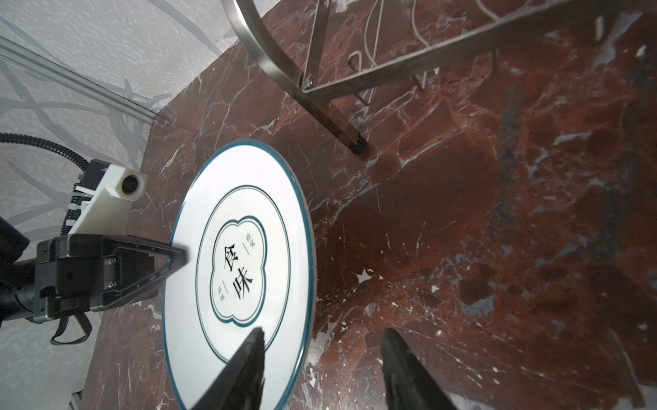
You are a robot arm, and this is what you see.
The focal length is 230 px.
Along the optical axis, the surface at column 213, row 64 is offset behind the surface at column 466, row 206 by 33.5 centimetres.
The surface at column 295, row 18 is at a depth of 33.7 centimetres.
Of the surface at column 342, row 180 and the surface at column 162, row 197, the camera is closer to the surface at column 342, row 180.
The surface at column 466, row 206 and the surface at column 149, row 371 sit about 48.6 centimetres from each other.
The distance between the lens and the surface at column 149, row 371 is 36.2 centimetres.
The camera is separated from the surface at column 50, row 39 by 51.5 centimetres.
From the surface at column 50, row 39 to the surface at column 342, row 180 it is 76.2 centimetres.
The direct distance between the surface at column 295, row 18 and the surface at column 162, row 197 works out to 41.7 centimetres.
